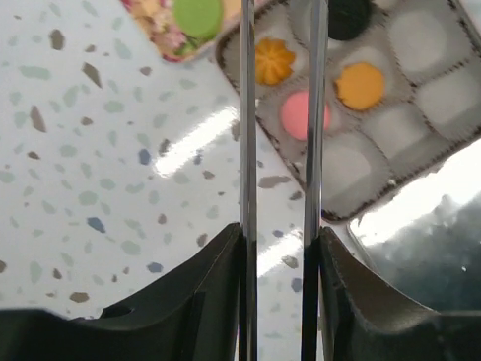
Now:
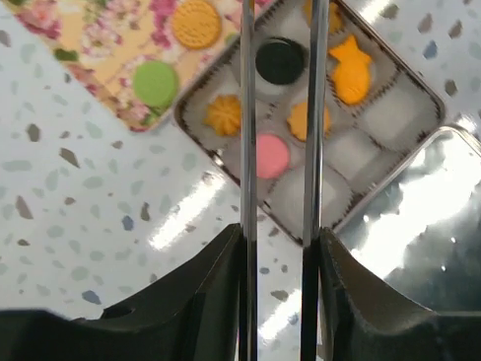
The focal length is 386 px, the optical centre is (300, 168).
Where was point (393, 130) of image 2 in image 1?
[449, 115]
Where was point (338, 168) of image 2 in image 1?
[380, 144]
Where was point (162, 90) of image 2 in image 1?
[204, 19]
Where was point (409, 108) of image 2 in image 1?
[473, 94]
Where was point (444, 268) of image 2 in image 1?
[464, 269]
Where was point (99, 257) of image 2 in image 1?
[109, 186]
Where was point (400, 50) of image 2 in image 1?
[479, 26]
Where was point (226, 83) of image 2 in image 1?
[277, 25]
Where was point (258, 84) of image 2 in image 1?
[312, 33]
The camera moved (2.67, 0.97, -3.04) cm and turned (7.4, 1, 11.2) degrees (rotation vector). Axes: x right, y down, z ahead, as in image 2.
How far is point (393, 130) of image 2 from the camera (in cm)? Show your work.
Same point in image 1: (449, 115)
Lens distortion: small
Without the rotation = (449, 115) rotated by (-7.4, -1, -11.2) degrees = (431, 138)
Shift in x = 431 − 393 = 38 px
Pixels from centre = 431 − 300 = 131 px
Depth = (focal length × move right − pixels from centre × move ahead) ÷ shift = (386 × 2.67 − 131 × (-3.04)) ÷ 38 = (1030.62 − (-398.24)) ÷ 38 = 1428.86 ÷ 38 = 37.6 cm
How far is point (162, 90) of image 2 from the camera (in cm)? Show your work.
Same point in image 1: (204, 19)
Lens distortion: small
Without the rotation = (204, 19) rotated by (-7.4, -1, -11.2) degrees = (179, 94)
Shift in x = 179 − 162 = 17 px
Pixels from centre = 179 − 300 = -121 px
Depth = (focal length × move right − pixels from centre × move ahead) ÷ shift = (386 × 2.67 − (-121) × (-3.04)) ÷ 17 = (1030.62 − 367.84) ÷ 17 = 662.78 ÷ 17 = 39.0 cm
